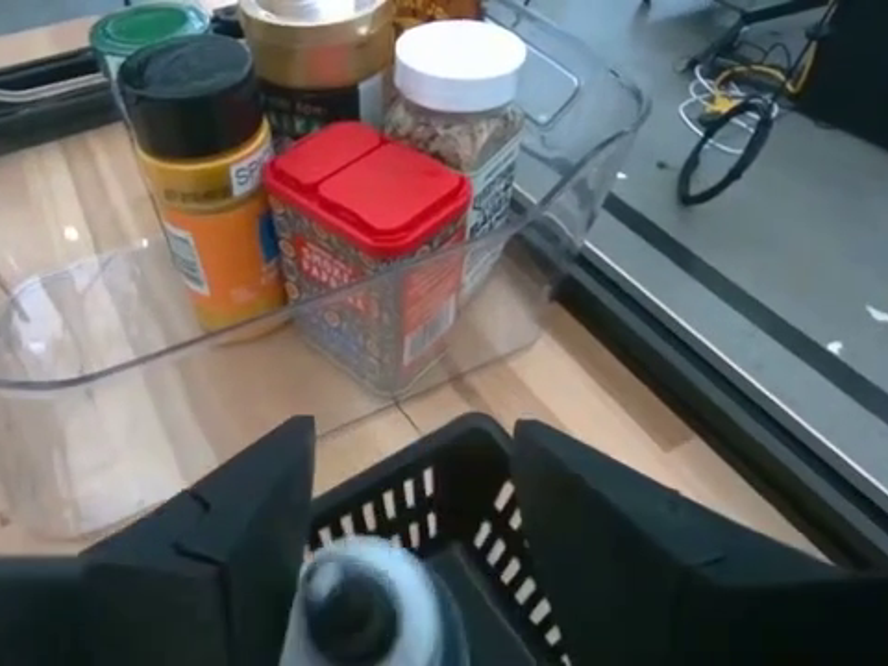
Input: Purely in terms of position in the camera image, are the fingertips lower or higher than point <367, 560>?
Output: Higher.
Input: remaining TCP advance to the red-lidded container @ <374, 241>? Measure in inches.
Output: 3.5 in.
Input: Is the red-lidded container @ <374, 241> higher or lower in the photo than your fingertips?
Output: Higher.
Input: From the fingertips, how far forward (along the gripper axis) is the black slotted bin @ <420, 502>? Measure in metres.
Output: 0.058 m.
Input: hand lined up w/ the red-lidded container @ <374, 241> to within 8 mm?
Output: No.
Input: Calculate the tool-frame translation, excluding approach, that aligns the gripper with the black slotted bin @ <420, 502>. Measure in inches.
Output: 0.2 in to the right / 2.2 in down.
